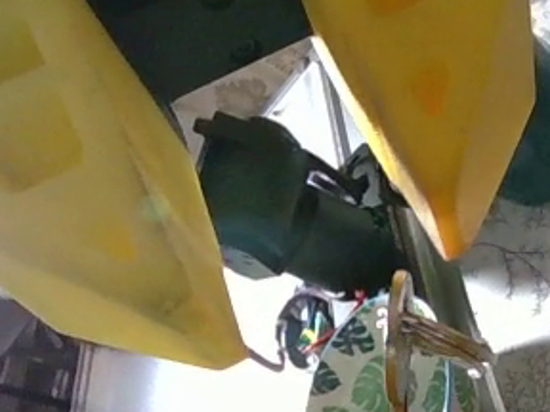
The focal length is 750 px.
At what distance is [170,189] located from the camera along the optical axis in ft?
0.29

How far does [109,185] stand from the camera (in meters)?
0.08

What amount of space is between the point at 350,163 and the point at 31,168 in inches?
20.28

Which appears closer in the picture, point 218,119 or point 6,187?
point 6,187

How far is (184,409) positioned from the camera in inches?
27.75

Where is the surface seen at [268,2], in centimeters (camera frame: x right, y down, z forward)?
(-0.1, -3.8, 13.9)

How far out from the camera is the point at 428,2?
0.08 metres

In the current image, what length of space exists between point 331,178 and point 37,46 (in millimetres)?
434

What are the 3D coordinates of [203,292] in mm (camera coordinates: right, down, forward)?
(-7, 9, 84)

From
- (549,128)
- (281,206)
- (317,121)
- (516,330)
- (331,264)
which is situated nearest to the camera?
(549,128)

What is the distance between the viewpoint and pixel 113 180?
83 mm

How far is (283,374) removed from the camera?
575mm

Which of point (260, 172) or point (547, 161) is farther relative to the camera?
point (260, 172)

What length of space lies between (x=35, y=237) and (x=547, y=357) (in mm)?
328

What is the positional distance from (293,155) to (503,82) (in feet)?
1.26

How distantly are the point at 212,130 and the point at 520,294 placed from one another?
0.679 ft

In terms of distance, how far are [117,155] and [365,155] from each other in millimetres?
498

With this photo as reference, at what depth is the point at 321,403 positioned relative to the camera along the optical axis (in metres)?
0.43

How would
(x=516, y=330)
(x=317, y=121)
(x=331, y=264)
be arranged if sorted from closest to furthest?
(x=516, y=330)
(x=331, y=264)
(x=317, y=121)

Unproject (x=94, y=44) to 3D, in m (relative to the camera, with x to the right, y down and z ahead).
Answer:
(-0.021, -0.020, 0.093)

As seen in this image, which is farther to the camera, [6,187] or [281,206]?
[281,206]

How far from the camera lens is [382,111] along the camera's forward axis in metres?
0.08

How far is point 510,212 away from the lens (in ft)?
1.38
